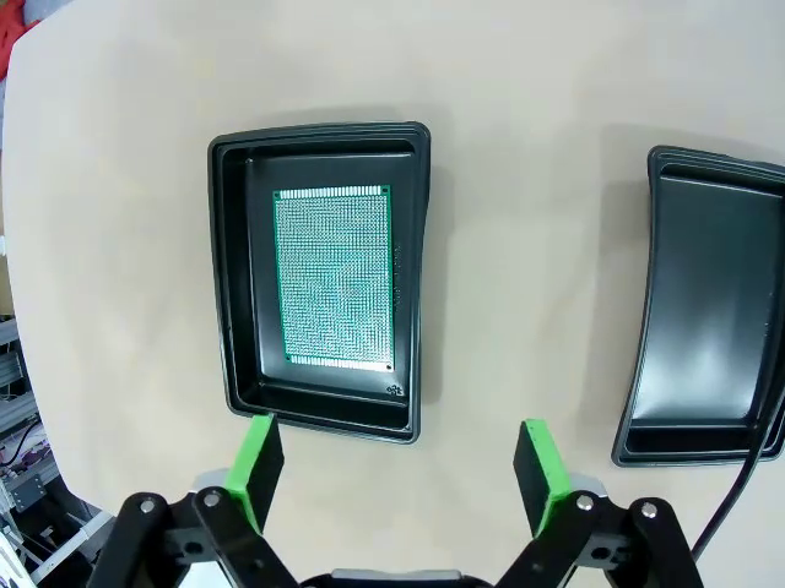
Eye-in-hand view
The length of the BCB is about 12.0 centimeters.
distance from the BCB @ (x=334, y=276) to the bare tray @ (x=705, y=319) is roughly 24.6 centimeters
